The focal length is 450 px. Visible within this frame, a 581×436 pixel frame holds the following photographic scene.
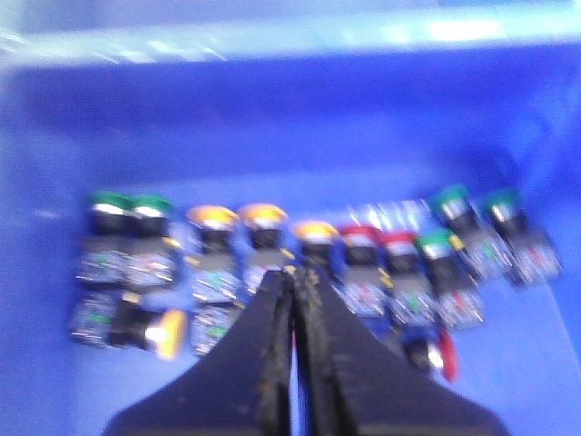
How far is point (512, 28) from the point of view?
29.5cm

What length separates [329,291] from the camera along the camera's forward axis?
99 millimetres

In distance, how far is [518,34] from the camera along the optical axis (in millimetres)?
293

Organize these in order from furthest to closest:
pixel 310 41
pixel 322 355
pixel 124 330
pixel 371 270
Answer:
pixel 371 270 → pixel 124 330 → pixel 310 41 → pixel 322 355

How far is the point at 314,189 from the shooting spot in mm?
408

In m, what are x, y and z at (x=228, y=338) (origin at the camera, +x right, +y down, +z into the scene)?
(-0.011, 0.024, 0.079)

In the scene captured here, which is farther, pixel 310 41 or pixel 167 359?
pixel 167 359

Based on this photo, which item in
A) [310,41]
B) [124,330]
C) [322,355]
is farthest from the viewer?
[124,330]

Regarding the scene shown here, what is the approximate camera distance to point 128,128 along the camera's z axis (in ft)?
1.062

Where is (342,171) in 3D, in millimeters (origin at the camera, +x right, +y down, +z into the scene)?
(47, -26, 409)

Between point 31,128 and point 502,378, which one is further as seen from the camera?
point 502,378

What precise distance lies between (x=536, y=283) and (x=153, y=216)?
32.3 centimetres

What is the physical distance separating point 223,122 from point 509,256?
24.6 cm

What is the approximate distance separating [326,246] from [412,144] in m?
0.114

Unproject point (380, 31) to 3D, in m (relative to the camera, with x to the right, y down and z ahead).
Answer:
(0.057, -0.108, 0.288)

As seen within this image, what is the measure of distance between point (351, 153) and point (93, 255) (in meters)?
0.223

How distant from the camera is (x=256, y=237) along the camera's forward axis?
14.21 inches

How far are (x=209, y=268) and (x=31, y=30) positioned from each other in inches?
7.90

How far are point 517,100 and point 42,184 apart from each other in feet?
1.130

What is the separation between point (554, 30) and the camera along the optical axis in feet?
0.973

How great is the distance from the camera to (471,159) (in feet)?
1.340

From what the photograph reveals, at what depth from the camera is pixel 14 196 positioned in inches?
10.54

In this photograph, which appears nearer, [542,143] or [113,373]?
[113,373]
